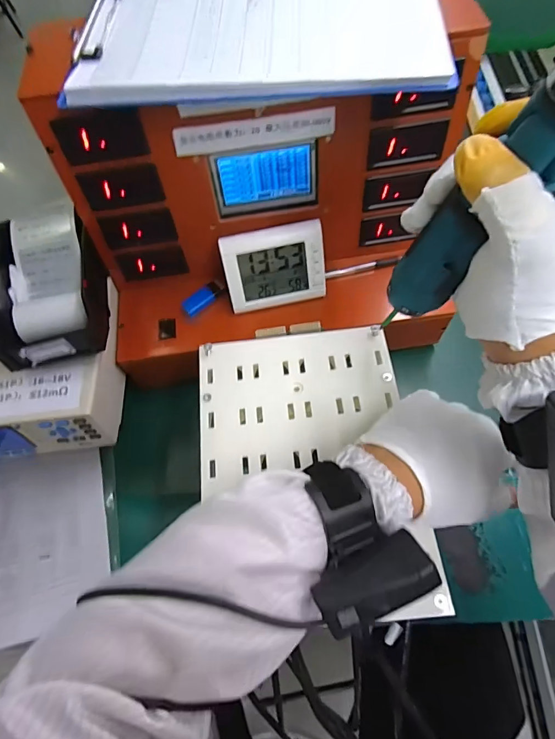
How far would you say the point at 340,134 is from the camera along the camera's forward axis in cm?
40.4

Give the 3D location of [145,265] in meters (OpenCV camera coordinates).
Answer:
(-0.160, -0.126, 0.504)

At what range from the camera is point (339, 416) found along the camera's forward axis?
365 mm

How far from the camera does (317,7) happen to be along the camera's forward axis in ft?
1.18

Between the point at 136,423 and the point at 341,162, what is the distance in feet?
1.26

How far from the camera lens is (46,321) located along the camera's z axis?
0.45 metres

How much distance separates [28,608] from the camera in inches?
17.60

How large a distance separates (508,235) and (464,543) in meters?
0.39

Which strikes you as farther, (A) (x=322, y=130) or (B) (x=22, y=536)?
(B) (x=22, y=536)

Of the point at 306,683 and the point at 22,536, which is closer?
the point at 306,683

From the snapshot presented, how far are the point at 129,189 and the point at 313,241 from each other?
0.20 m

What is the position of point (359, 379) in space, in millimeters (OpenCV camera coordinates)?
(72, 8, 378)

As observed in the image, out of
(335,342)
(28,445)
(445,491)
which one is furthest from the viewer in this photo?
(28,445)

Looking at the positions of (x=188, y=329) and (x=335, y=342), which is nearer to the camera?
(x=335, y=342)

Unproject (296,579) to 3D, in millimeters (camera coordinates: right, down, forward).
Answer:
(11, 130, 264)

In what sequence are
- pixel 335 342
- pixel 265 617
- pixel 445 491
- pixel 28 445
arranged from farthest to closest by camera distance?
1. pixel 28 445
2. pixel 335 342
3. pixel 445 491
4. pixel 265 617

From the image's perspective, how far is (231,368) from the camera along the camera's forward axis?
1.280ft

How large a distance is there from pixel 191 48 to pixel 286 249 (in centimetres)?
19.7

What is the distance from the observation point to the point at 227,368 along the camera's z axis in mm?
390

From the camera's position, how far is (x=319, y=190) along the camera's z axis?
0.45 m

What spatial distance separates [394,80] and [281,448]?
0.30m

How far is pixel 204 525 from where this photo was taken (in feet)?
0.91

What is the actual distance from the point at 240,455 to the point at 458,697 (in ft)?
1.41
